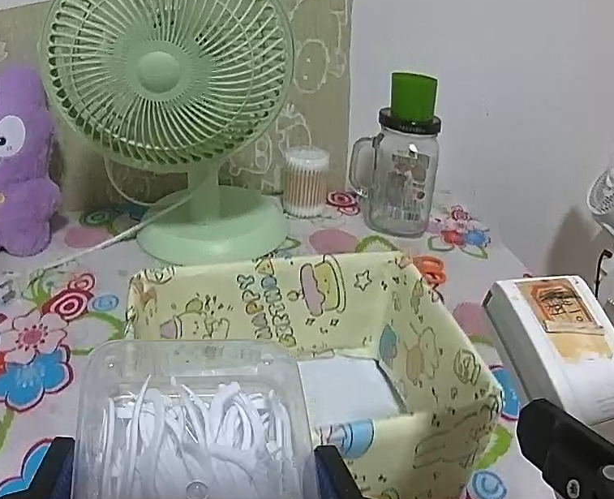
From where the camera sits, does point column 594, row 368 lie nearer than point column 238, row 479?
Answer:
no
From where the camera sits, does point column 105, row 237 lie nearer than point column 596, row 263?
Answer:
yes
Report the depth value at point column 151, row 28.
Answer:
around 354mm
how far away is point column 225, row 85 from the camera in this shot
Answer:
around 388mm
